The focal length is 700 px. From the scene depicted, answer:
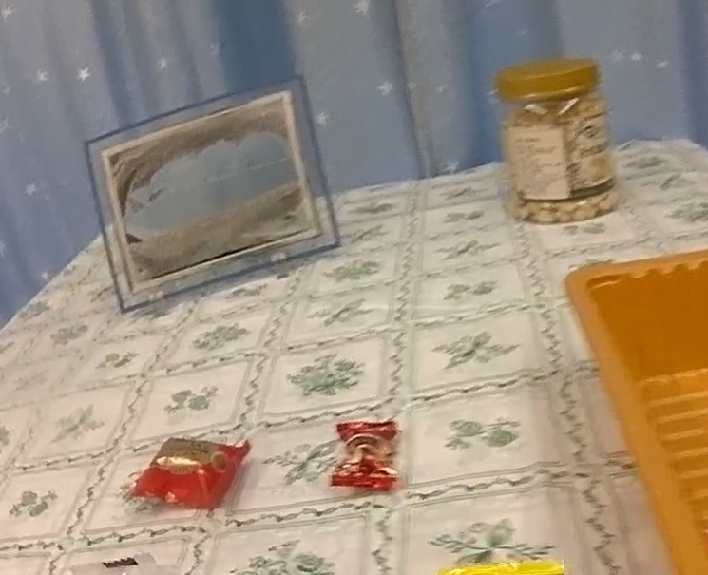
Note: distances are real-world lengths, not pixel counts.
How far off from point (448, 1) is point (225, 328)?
0.495 m

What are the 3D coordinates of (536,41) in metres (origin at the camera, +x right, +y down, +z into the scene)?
(0.218, -0.327, 0.867)

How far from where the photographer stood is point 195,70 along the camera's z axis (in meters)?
0.903

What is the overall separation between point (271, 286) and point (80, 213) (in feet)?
1.572

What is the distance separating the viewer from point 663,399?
358 mm

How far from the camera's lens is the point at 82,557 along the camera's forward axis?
372 millimetres

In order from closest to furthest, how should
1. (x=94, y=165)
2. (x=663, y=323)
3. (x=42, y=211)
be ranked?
1. (x=663, y=323)
2. (x=94, y=165)
3. (x=42, y=211)

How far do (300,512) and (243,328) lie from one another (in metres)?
0.245

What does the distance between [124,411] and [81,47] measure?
0.595 metres

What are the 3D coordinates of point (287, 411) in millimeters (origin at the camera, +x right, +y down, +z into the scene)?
(-43, 77, 450)

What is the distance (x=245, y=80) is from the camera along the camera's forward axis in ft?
3.043

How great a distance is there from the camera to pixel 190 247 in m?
0.673

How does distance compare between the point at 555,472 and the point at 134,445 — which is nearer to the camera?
the point at 555,472

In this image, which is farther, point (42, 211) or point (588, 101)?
point (42, 211)

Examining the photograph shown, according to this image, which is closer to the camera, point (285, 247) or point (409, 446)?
point (409, 446)

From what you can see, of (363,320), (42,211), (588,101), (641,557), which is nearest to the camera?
(641,557)

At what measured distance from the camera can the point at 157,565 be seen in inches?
13.78

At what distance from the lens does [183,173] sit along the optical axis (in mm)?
671

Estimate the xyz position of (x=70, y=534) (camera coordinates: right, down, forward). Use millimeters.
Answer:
(-180, 139, 396)

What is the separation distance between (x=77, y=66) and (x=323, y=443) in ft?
2.386

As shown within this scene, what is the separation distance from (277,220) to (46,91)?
0.488 meters

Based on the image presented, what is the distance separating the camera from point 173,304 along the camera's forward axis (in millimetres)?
676

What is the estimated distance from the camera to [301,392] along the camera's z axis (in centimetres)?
46.7
